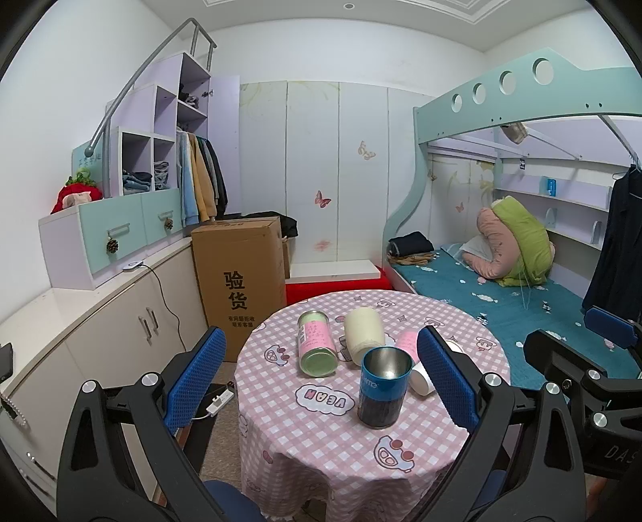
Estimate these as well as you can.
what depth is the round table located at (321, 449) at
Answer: I'd estimate 10.2 inches.
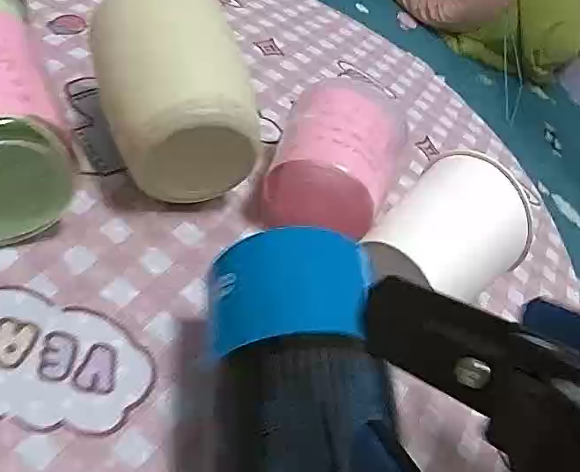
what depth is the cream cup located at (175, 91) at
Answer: I'd estimate 8.6 inches.
